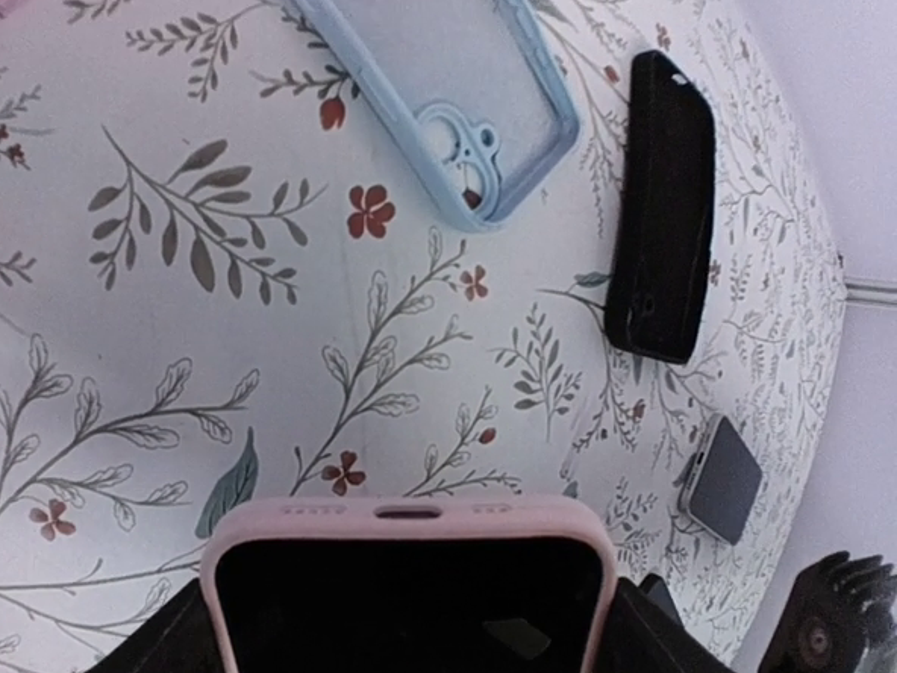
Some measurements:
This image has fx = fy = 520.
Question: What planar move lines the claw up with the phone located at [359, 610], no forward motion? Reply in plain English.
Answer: 0.9 centimeters left and 1.0 centimeters up in the gripper frame.

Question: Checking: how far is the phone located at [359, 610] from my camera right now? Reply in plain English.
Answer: About 8.3 centimeters.

